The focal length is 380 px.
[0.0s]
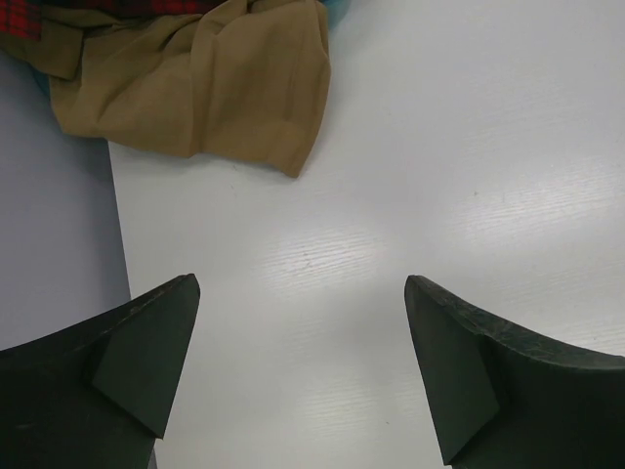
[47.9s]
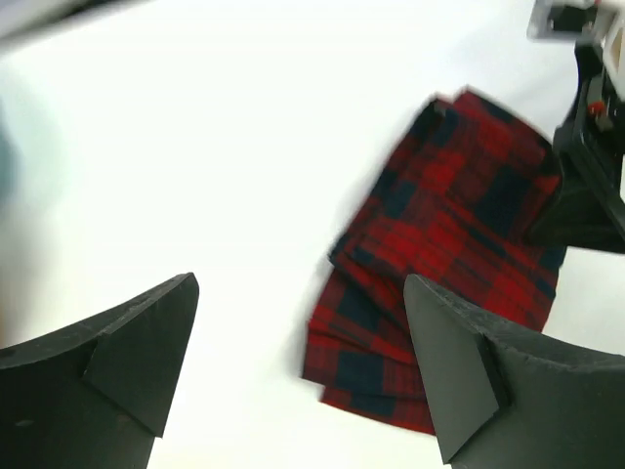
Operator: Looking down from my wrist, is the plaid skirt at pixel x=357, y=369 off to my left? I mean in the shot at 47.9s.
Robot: Nope
